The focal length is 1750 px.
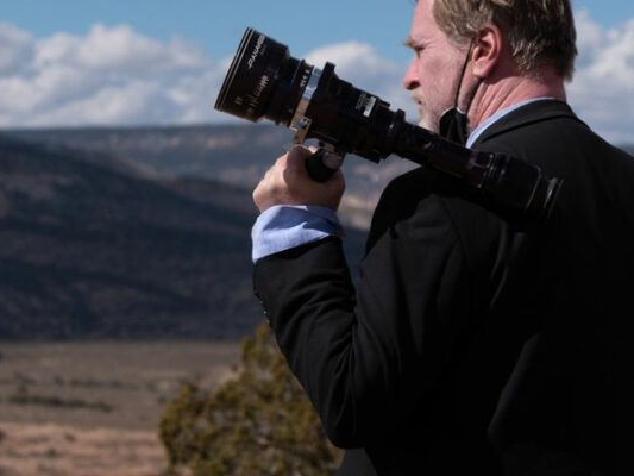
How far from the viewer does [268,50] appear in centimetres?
267

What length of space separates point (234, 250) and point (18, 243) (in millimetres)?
9380

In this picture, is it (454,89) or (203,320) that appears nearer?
(454,89)

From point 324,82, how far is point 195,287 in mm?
68890

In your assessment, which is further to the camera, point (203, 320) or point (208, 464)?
point (203, 320)

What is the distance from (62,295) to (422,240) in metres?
65.4

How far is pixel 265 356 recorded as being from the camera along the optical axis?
43.4ft

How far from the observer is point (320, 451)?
12063mm

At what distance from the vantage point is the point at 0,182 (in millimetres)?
76323

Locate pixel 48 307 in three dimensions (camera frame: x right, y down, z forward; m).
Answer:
(-10.10, 2.61, 65.85)

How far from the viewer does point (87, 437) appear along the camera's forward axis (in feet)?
108

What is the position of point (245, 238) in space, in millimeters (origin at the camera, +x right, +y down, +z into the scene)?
(-3121, 26, 76726)

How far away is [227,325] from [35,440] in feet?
115

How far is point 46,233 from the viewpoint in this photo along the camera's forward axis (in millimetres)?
72096

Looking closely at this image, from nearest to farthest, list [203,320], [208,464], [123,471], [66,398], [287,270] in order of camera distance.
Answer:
1. [287,270]
2. [208,464]
3. [123,471]
4. [66,398]
5. [203,320]

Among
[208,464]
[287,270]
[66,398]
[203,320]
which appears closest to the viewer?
[287,270]

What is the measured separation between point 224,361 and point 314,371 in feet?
159

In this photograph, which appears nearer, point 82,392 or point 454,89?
point 454,89

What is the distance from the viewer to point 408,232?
250cm

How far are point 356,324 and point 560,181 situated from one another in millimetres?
360

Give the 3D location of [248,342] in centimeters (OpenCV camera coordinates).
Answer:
(-51, 77, 1290)

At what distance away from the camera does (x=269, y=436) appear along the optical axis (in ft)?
40.6

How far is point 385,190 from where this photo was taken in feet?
8.54
